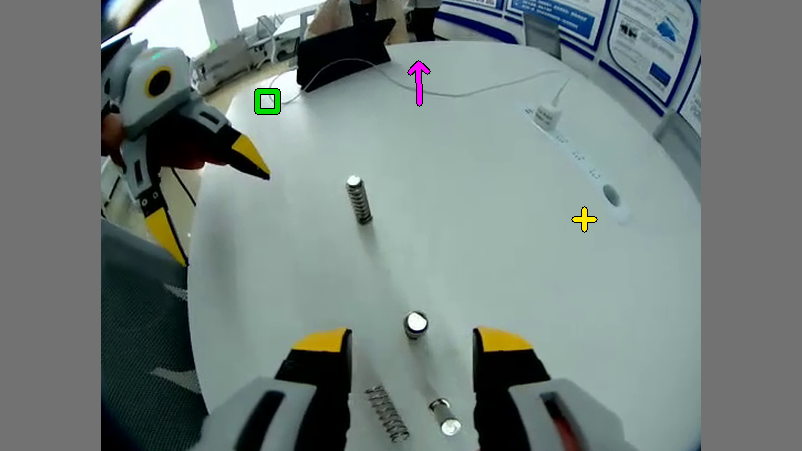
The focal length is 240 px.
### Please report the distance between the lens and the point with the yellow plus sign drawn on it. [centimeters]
22.3

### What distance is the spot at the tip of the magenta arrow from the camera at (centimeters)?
45.6

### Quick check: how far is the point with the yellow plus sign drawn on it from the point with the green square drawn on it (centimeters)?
62.1

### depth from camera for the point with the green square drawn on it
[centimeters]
40.5

